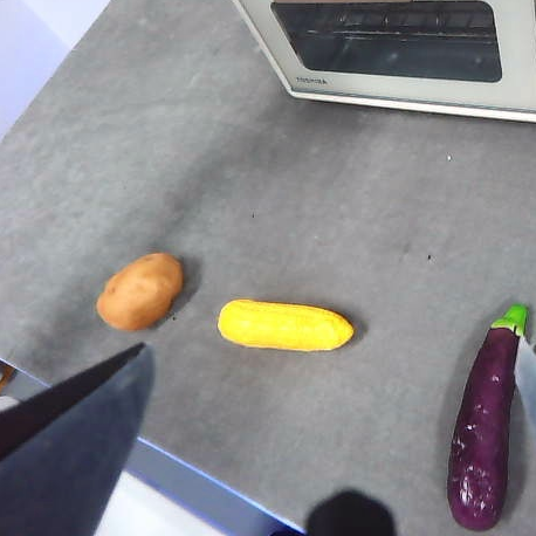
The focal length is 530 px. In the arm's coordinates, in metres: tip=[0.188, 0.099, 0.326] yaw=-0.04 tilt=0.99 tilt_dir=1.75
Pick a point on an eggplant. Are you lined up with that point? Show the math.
Eggplant: at (478, 466)
Spot straight below the gripper: (470, 526)
Error right in the picture ≈ 0.011 m
Error up in the picture ≈ 0.035 m
Picture right, in the arm's axes = (cos(yaw), sin(yaw)) = (cos(-0.04), sin(-0.04)) = (0.999, -0.040)
Picture up, in the arm's axes = (-sin(yaw), cos(yaw)) = (0.040, 0.999)
Move = error right × picture right + error up × picture up = 0.011 × (0.999, -0.040) + 0.035 × (0.040, 0.999) = (0.012, 0.035) m
Goal = tip + move = (0.188, 0.099) + (0.012, 0.035) = (0.200, 0.134) m
Distance to move = √(0.012² + 0.035²) = 0.037 m
Lined up (within 0.02 m)? 0.037 ≥ 0.02, so no
